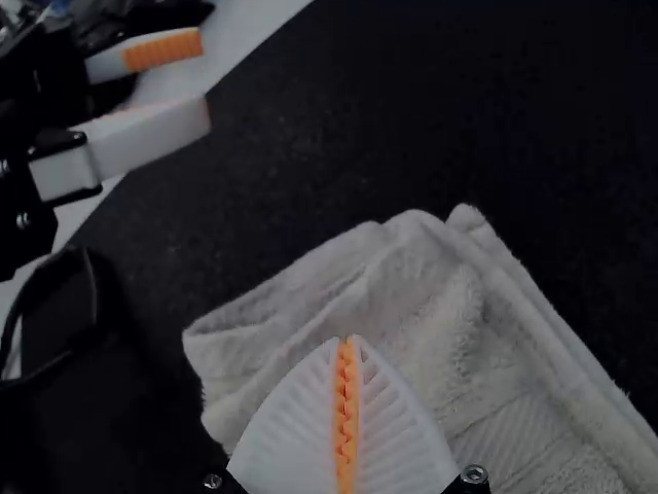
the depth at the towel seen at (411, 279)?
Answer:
0.183 meters
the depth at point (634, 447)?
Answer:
0.132 meters
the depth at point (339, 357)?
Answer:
0.112 meters
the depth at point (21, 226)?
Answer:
0.162 meters
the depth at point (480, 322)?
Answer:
0.174 meters
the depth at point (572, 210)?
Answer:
0.192 meters
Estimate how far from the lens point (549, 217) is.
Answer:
0.196 meters
